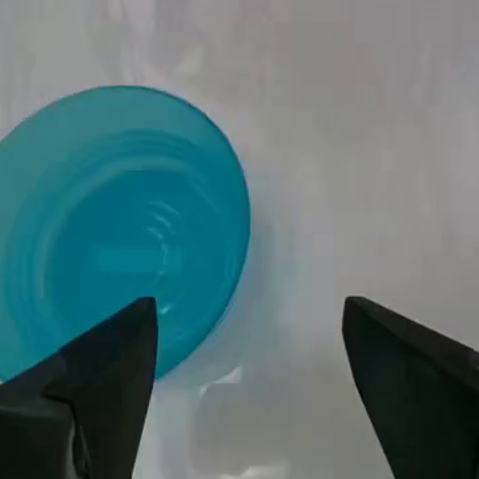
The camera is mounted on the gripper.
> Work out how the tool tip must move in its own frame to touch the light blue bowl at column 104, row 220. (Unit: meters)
0.056 metres to the left, 0.002 metres up, 0.081 metres forward.
